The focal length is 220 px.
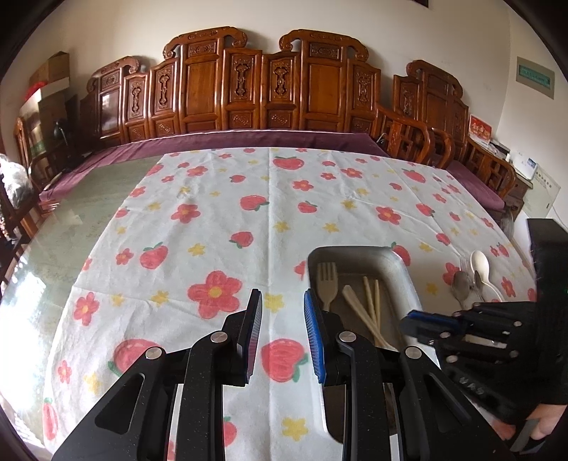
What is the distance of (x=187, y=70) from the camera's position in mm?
890

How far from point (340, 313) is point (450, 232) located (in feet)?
1.110

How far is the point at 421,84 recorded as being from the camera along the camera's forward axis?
92.8cm

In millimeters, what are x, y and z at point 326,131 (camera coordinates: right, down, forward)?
(249, -643, 1141)

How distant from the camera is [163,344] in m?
0.202

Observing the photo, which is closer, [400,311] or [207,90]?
[400,311]

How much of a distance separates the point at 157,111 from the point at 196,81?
0.304 meters

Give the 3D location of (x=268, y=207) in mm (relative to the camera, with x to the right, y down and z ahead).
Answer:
(-27, -60, 389)

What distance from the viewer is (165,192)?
16.44 inches

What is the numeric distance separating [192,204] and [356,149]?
2.784 feet

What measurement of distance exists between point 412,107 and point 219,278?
1.498 m

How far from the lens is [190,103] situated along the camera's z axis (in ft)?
3.291

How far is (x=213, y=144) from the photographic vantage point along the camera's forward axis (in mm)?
901

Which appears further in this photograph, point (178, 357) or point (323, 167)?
point (323, 167)

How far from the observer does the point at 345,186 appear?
1.513 ft

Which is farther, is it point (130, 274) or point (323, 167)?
point (323, 167)

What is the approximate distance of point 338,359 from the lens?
0.072 m

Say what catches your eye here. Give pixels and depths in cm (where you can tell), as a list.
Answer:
- metal tray [355,250]: 25.5 cm
- cream spoon [359,305]: 24.2 cm
- cream fork [327,280]: 25.6 cm
- metal spoon [462,284]: 25.9 cm
- white spoon [481,264]
